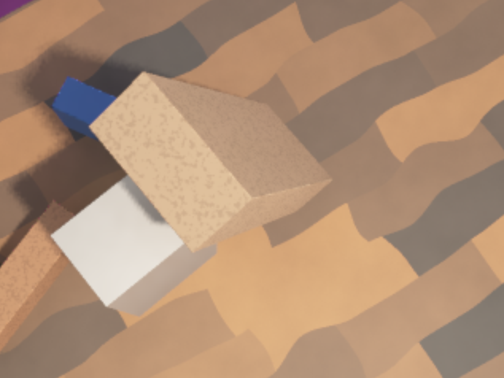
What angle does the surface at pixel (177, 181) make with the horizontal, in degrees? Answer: 23
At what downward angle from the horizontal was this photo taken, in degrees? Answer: 78
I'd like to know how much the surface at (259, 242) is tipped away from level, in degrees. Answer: 0
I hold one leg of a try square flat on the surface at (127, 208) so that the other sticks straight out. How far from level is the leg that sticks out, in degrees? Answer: 90
